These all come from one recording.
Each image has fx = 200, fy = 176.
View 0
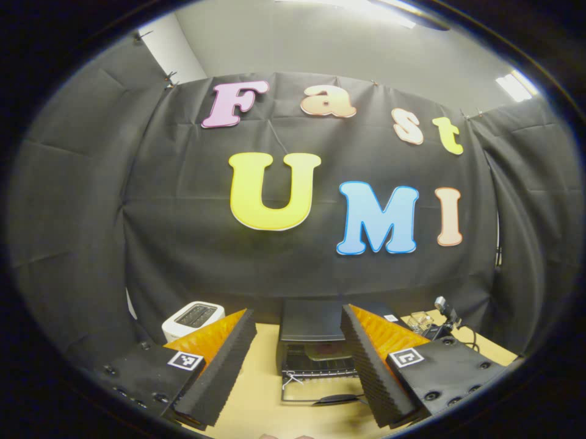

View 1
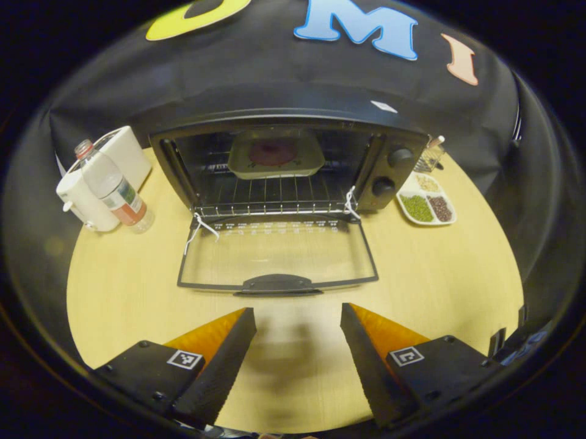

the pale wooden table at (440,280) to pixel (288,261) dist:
11 inches
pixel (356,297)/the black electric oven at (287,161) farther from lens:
the black electric oven at (287,161)
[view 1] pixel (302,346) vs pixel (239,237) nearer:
pixel (302,346)
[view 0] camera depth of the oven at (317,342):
14 inches
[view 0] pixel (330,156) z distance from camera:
29 inches
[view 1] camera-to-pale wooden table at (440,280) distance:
10 inches
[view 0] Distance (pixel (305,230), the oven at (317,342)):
17 inches
